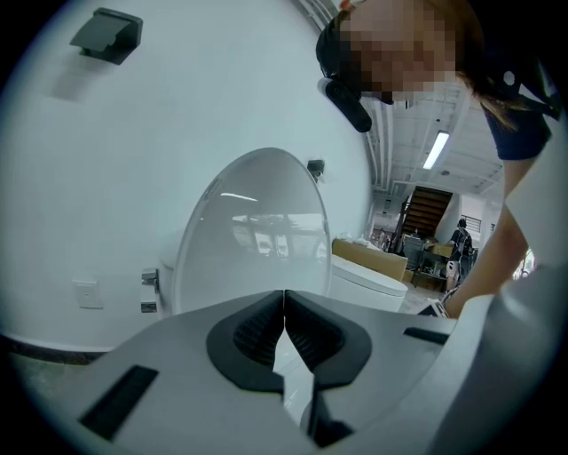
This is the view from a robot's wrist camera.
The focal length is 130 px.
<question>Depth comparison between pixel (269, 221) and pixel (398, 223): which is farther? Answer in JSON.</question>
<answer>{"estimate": "pixel (398, 223)"}</answer>
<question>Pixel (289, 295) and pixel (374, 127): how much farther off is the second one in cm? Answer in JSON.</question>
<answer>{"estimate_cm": 166.9}</answer>
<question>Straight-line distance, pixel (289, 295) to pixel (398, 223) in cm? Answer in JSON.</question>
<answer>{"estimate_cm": 550.8}</answer>
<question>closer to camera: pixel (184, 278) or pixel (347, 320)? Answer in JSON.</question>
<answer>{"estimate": "pixel (347, 320)"}</answer>
